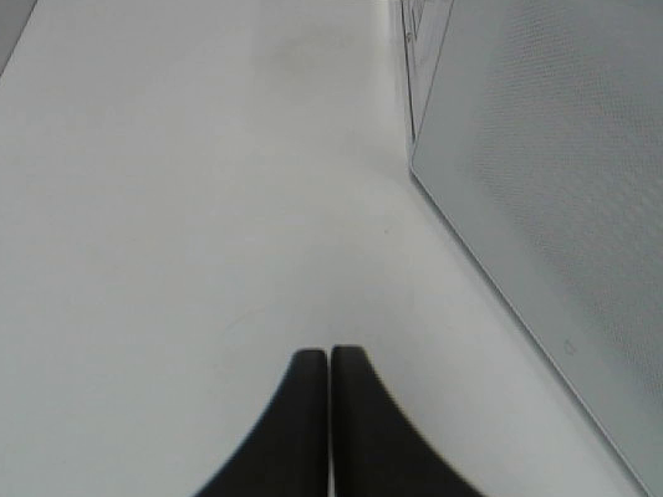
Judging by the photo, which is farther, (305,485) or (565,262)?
(565,262)

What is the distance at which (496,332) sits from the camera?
1.349 ft

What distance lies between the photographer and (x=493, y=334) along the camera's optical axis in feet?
1.345

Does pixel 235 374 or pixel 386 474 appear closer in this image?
pixel 386 474

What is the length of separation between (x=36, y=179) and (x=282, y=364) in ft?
0.771

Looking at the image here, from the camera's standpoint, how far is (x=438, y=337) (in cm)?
40.6

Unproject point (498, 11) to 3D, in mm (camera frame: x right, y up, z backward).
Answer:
(88, 126, -325)

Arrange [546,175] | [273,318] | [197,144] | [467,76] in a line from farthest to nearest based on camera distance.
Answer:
[197,144]
[273,318]
[467,76]
[546,175]

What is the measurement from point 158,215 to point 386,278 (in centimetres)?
17.0

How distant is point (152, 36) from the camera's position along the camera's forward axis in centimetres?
55.0

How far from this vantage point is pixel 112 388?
37.2 cm

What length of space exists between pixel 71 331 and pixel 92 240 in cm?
6.9

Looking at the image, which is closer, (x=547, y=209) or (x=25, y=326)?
(x=547, y=209)

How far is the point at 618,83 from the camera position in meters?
0.272

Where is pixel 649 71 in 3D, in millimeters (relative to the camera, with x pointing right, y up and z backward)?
(132, 73, -256)

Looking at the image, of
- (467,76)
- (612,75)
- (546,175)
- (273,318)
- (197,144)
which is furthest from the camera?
(197,144)

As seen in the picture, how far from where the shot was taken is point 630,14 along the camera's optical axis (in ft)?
0.836

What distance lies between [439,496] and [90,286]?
378mm

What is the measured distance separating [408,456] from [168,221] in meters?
0.385

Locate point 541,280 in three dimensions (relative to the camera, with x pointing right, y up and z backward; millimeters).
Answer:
(126, -19, -371)

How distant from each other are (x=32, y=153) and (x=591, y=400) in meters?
0.426

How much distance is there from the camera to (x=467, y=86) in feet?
1.212

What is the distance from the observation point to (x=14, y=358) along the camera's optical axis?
37.8cm
